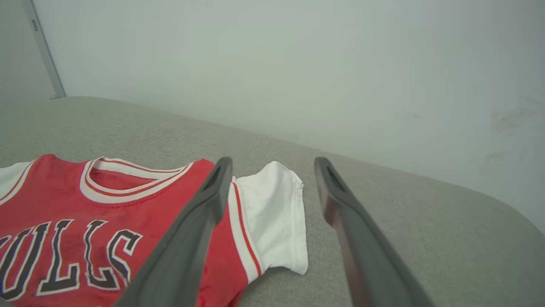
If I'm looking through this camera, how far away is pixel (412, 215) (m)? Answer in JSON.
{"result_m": 0.293}

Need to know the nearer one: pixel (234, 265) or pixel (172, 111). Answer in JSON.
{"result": "pixel (234, 265)"}

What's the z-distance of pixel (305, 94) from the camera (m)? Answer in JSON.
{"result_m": 0.540}

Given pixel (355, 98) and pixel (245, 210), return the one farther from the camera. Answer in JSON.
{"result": "pixel (355, 98)"}

